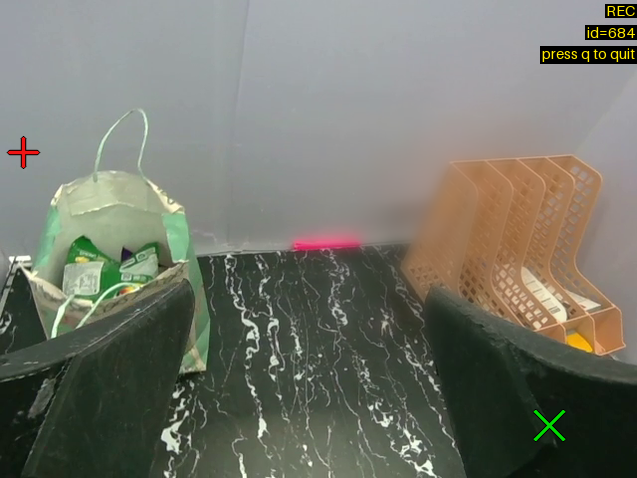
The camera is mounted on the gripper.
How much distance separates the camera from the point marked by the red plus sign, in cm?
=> approx. 58.6 cm
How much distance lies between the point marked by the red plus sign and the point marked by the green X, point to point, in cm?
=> approx. 72.6 cm
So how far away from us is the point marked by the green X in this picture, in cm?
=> approx. 7.0 cm
